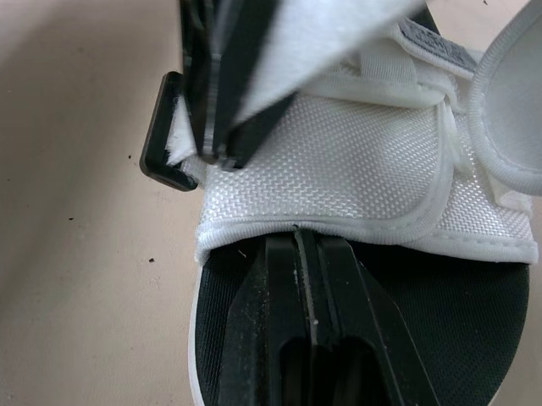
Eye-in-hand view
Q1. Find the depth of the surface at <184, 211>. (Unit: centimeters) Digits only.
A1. 13

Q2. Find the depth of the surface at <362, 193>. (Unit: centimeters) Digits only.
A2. 9

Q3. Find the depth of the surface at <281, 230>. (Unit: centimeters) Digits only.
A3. 8

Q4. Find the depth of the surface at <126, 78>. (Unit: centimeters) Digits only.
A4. 17

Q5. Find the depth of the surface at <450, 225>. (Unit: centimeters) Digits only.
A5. 10

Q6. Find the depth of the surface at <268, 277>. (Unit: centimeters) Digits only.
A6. 7

